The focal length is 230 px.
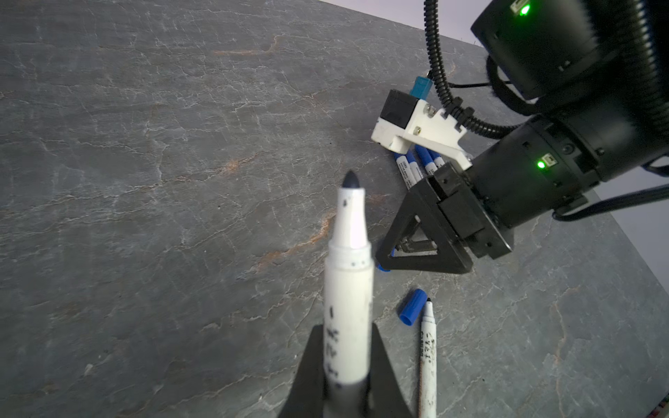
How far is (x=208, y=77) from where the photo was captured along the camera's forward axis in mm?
286

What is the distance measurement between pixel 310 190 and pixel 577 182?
21.2 cm

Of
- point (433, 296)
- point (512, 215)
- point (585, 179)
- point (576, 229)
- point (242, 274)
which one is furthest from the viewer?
point (576, 229)

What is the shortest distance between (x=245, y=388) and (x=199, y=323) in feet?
0.185

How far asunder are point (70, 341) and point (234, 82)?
27.2cm

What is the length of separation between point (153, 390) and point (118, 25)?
0.360 meters

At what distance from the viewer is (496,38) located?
0.440ft

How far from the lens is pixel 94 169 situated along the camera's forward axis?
0.664 ft

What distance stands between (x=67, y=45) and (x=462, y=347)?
500 mm

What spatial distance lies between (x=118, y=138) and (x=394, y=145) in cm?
25.6

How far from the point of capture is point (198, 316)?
0.182 meters

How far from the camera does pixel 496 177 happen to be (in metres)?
0.160

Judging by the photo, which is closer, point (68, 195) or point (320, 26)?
point (68, 195)

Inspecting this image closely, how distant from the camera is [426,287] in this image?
25.7 cm

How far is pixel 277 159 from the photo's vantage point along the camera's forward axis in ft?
0.875

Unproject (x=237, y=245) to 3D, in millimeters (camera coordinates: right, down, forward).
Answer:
(-92, 34, 213)

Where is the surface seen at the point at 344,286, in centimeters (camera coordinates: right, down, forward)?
(0.2, 2.0, 6.2)

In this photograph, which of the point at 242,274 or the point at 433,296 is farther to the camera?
the point at 433,296

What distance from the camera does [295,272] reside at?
8.62 inches

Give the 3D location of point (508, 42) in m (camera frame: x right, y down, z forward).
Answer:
(0.094, -0.085, 0.131)

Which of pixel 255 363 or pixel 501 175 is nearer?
pixel 501 175

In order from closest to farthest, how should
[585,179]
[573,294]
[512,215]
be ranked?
[585,179] → [512,215] → [573,294]

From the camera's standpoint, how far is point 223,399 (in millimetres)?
166
